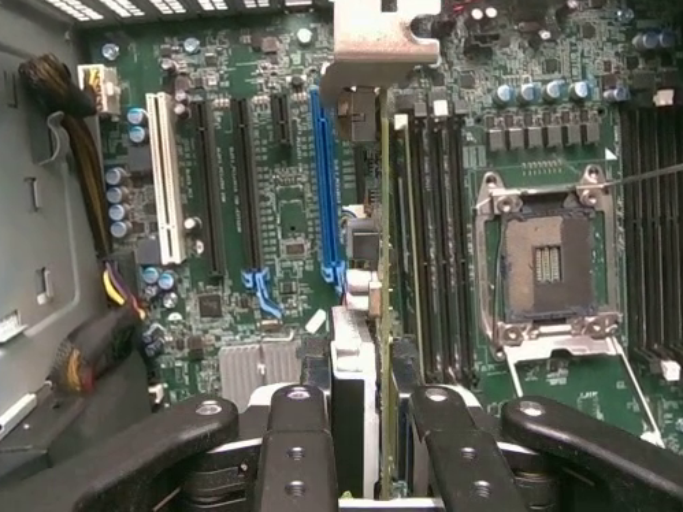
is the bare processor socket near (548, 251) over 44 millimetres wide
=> Yes
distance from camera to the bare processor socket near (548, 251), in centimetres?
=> 29.0
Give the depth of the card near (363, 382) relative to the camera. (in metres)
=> 0.125
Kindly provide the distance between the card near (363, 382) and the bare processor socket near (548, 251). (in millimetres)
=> 200
